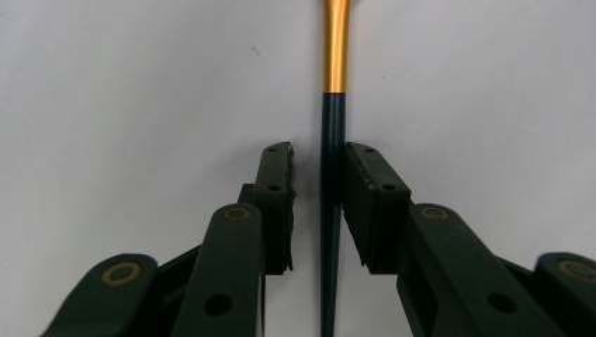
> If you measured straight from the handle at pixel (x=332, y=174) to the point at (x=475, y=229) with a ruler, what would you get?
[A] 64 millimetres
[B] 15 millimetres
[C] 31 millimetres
A
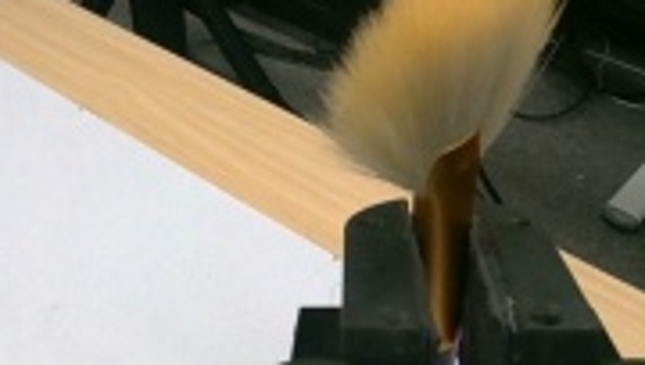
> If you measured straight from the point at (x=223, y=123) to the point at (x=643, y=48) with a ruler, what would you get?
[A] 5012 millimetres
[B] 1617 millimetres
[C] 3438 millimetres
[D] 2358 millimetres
B
